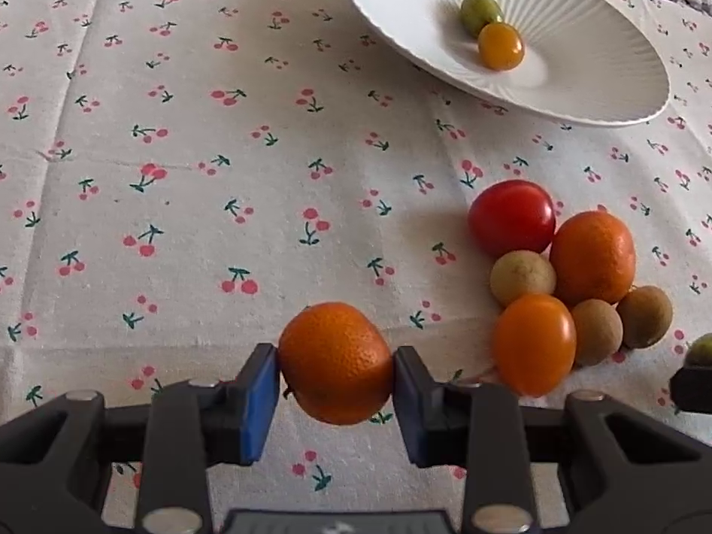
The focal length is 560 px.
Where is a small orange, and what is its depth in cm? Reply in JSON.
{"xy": [337, 363], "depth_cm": 13.7}
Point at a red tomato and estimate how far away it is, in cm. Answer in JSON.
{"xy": [513, 213], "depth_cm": 22.4}
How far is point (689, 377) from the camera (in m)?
0.176
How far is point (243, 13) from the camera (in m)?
0.331
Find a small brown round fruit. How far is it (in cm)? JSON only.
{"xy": [646, 312], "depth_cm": 20.7}
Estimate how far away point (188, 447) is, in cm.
7.8
